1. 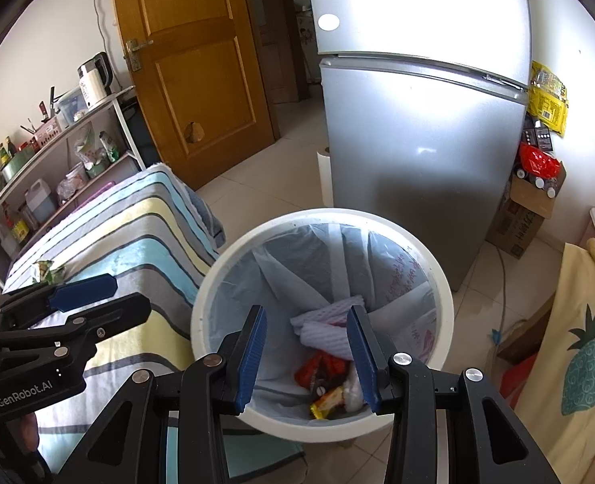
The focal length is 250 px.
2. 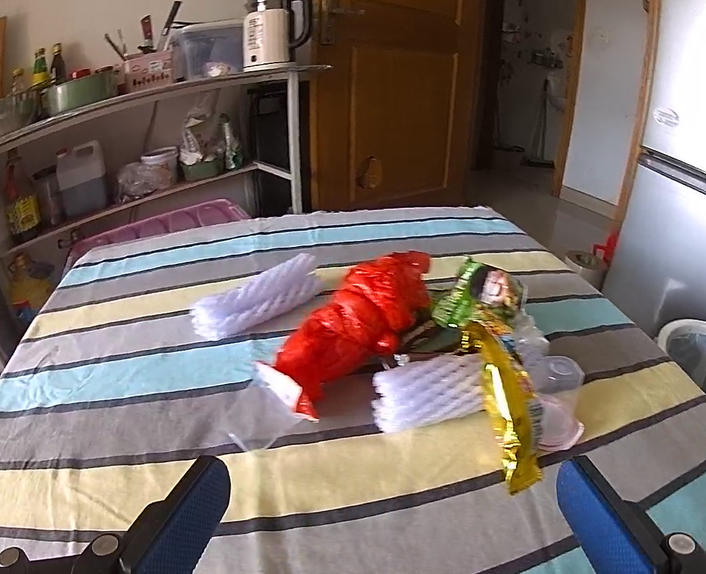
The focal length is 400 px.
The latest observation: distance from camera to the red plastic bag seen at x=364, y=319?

Approximately 0.239 m.

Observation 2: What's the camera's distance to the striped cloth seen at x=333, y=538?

Its depth is about 0.159 m.

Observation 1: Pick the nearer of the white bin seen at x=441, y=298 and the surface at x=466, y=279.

The white bin seen at x=441, y=298 is closer to the camera.

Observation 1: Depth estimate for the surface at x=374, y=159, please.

Depth: 0.568 m.

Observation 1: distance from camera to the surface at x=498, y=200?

Somewhere near 0.386 m.

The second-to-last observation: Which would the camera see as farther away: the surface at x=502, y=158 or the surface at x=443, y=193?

I'd go with the surface at x=443, y=193.

